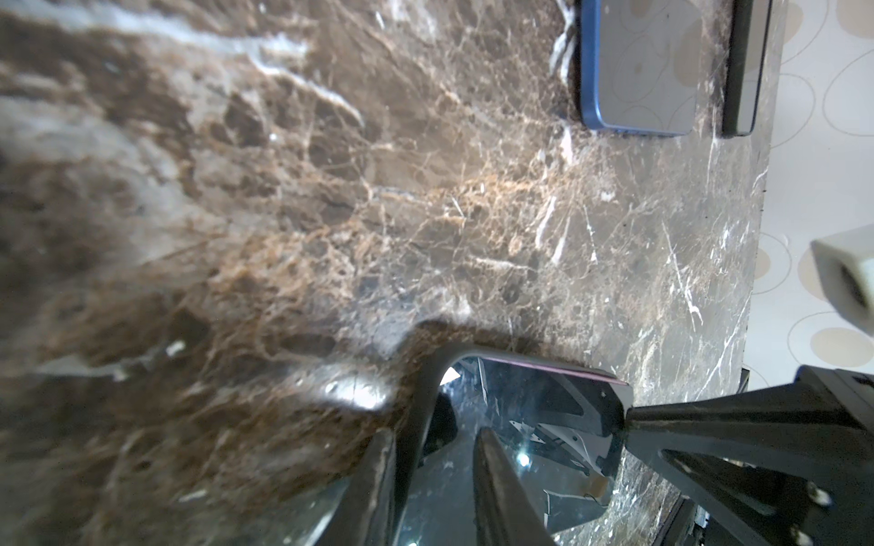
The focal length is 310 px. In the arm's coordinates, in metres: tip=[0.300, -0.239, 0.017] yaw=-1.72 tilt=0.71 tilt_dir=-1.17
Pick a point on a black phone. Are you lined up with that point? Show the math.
Black phone: pixel (751, 19)
Going straight down, the gripper lands at: (426, 446)
Gap right in the picture ≈ 0.335 m
Gap up in the picture ≈ 0.231 m
Picture right, in the arm's axes = (cos(yaw), sin(yaw)) = (cos(-1.72), sin(-1.72)) = (-0.149, -0.989)
Picture up, in the arm's axes = (-sin(yaw), cos(yaw)) = (0.989, -0.149)
Move = gap right * picture right + gap up * picture up = 0.335 * (-0.149, -0.989) + 0.231 * (0.989, -0.149) = (0.179, -0.366) m
Target = tip + move = (0.300, -0.239) + (0.179, -0.366) = (0.479, -0.605) m
Length of the move = sqrt(0.179^2 + (-0.366)^2) = 0.407 m
Lined up (within 0.02 m)? 0.407 >= 0.02, so no
